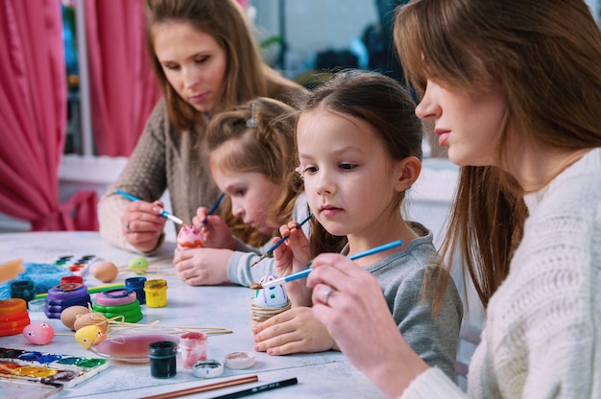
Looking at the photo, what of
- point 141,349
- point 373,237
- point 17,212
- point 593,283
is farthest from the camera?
point 17,212

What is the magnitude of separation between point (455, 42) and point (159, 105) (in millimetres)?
1643

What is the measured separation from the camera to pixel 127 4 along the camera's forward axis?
355cm

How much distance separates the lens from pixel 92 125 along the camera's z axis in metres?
3.79

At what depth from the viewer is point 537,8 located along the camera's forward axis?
0.90 metres

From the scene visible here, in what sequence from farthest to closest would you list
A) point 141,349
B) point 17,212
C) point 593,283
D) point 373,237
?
1. point 17,212
2. point 373,237
3. point 141,349
4. point 593,283

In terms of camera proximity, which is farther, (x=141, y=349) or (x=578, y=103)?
(x=141, y=349)

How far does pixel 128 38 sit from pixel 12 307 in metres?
2.52

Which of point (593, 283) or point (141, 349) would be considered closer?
point (593, 283)

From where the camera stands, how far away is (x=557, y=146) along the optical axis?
3.02ft

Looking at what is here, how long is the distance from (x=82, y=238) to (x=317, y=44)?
2.36m

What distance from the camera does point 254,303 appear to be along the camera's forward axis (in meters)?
1.27

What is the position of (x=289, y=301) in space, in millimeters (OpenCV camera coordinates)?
(-19, 179, 1285)

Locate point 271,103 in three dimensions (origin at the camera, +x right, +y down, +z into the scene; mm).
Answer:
(-78, -257, 1963)

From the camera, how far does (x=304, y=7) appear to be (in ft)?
14.0

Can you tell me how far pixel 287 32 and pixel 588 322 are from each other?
363 centimetres

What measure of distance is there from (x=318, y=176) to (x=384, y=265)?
0.63ft

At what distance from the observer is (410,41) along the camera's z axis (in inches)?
39.3

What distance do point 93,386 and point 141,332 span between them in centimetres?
23

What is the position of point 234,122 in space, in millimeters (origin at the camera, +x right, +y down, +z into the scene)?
(-174, -205, 1951)

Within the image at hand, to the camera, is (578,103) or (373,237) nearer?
(578,103)

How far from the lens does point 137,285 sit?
4.82 ft

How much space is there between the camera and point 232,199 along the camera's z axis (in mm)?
1886
